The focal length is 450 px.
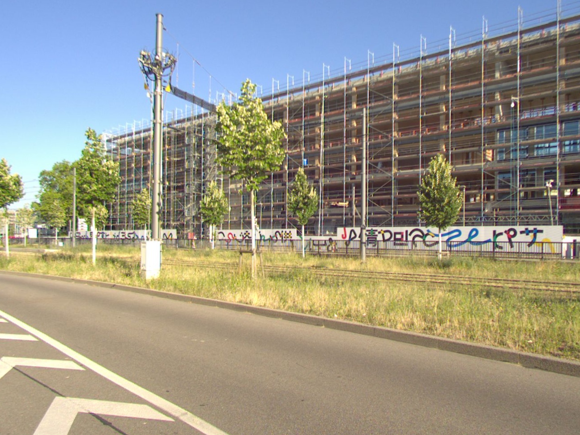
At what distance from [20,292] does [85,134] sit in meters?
9.87

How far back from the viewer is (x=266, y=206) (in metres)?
59.8

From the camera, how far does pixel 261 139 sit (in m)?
13.3

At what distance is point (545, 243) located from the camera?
2858 centimetres

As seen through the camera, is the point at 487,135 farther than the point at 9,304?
Yes

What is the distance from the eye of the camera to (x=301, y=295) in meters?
9.90

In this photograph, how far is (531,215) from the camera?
39772 mm

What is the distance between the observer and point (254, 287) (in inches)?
438

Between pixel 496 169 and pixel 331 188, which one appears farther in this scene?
pixel 331 188

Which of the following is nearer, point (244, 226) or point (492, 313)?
point (492, 313)

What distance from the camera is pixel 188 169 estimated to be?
229 feet

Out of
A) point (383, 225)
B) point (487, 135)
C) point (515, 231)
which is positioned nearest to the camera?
point (515, 231)

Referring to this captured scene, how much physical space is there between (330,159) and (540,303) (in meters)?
47.5

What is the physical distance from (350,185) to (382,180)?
492cm

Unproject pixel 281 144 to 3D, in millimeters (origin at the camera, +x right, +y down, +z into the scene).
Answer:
(-261, -2142, 13655)

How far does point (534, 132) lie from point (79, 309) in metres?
42.2

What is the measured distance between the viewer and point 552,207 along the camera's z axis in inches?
1550

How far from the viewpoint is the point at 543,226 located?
3347 centimetres

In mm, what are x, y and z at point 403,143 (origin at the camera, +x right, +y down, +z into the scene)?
(12408, -7784, 48903)

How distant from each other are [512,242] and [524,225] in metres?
7.24

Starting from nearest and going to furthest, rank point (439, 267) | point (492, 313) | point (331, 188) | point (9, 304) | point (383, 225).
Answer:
point (492, 313) → point (9, 304) → point (439, 267) → point (383, 225) → point (331, 188)

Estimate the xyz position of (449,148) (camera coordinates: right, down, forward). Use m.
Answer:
(15.66, -6.57, 43.75)

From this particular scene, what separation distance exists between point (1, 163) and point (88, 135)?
31.7 feet
